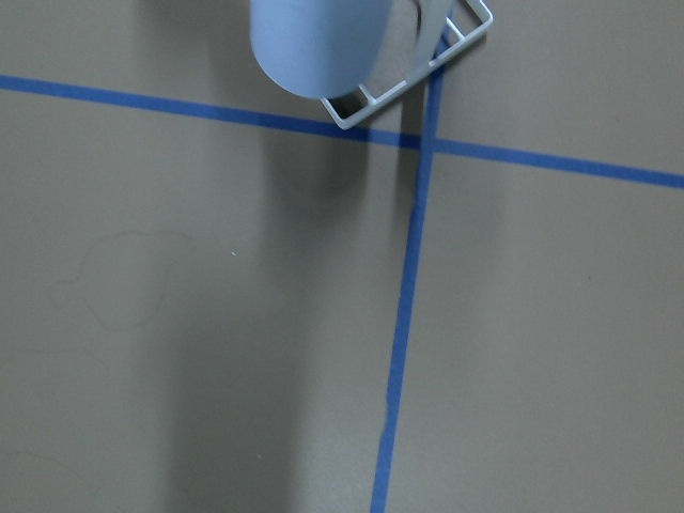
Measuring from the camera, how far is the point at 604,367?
34.7 cm

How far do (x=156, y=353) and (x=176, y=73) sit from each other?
201mm

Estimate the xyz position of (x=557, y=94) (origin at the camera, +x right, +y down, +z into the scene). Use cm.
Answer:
(15.6, -11.6, 35.7)

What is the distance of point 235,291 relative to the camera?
34.7 cm

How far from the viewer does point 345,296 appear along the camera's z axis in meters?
0.348

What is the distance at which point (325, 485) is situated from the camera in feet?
1.117

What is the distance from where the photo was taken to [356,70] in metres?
0.274

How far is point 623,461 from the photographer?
34.3 cm

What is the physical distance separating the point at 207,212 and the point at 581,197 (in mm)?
267

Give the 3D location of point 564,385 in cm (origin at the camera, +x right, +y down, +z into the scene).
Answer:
(15.6, 9.2, 34.6)

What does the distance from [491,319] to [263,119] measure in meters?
0.216

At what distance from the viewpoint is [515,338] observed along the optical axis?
0.347 meters

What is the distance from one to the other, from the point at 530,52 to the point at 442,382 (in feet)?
0.807

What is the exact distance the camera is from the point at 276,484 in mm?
340

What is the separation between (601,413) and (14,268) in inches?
16.74

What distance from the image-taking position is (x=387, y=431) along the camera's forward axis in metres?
0.343

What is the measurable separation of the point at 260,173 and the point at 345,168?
0.061 m

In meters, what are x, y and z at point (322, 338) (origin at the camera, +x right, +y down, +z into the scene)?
(-0.014, 0.059, 0.346)
